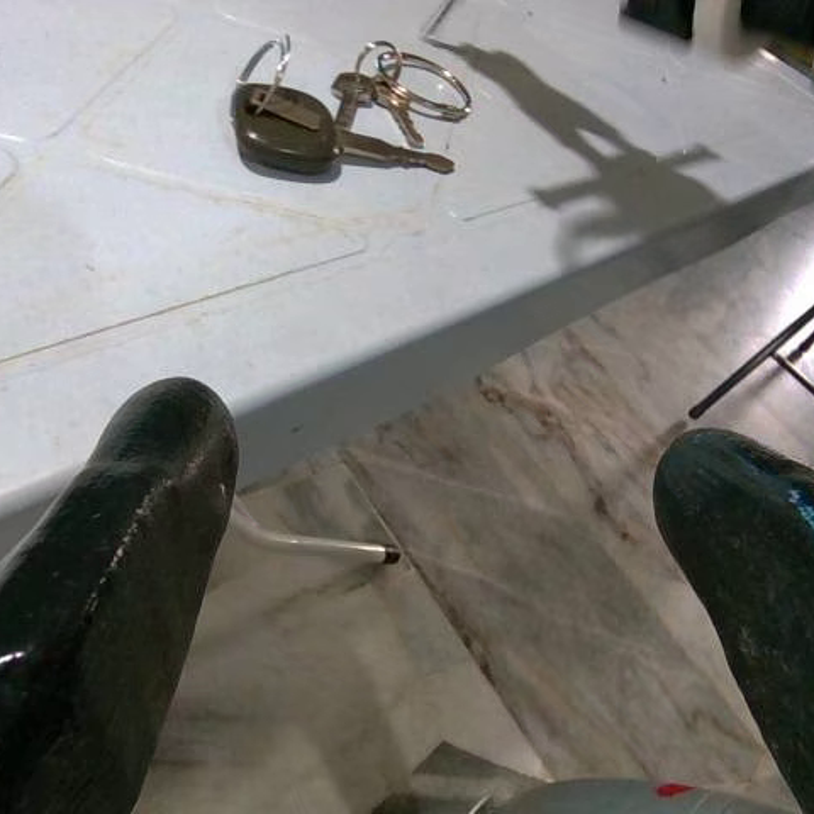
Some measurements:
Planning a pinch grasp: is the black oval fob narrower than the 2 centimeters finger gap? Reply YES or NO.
NO
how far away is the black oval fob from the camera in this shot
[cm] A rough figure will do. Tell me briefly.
21 centimeters or so.
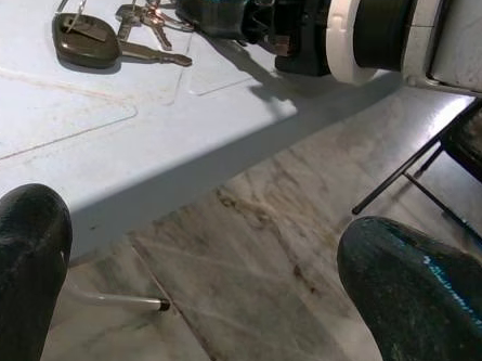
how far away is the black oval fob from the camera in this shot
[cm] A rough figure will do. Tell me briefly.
21 centimeters or so.
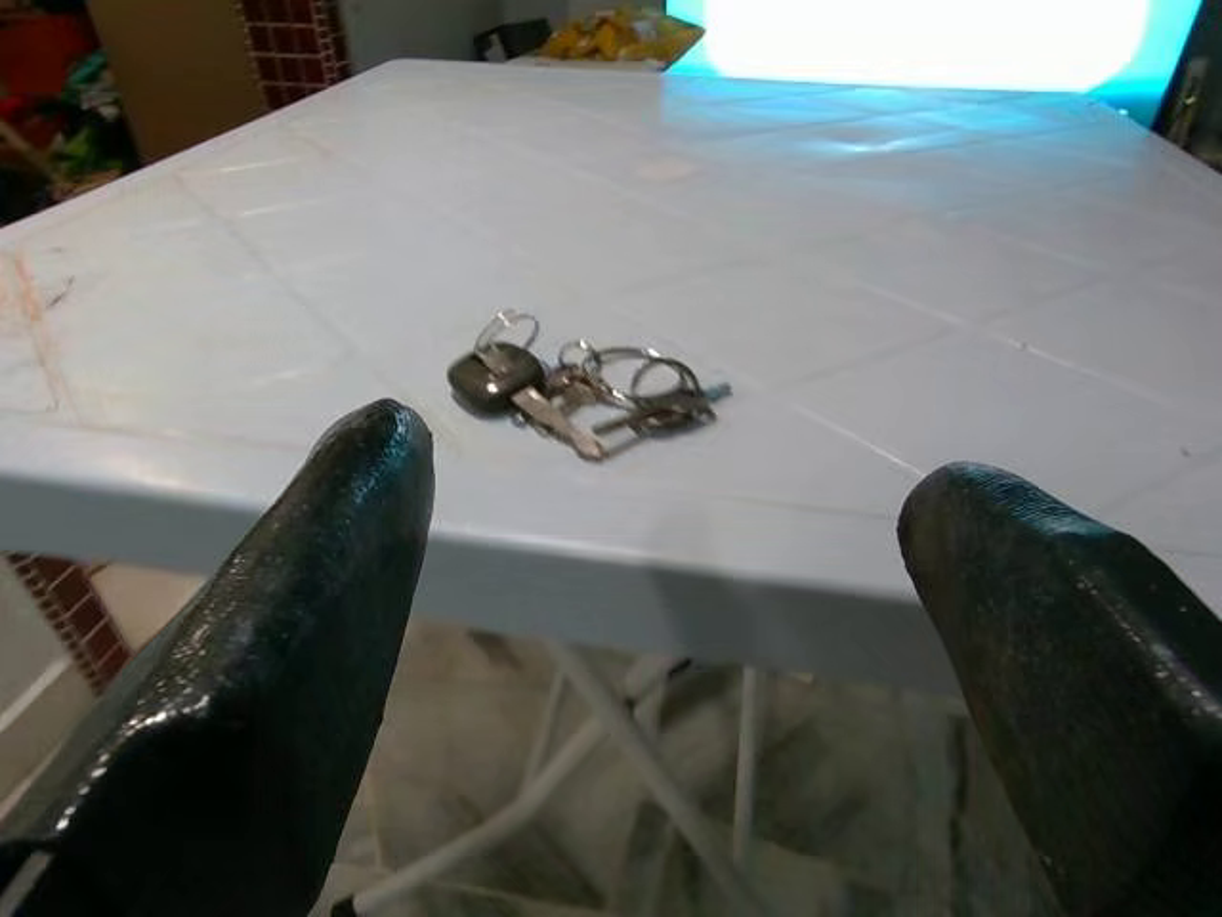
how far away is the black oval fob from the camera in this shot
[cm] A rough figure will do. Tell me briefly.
29 centimeters or so.
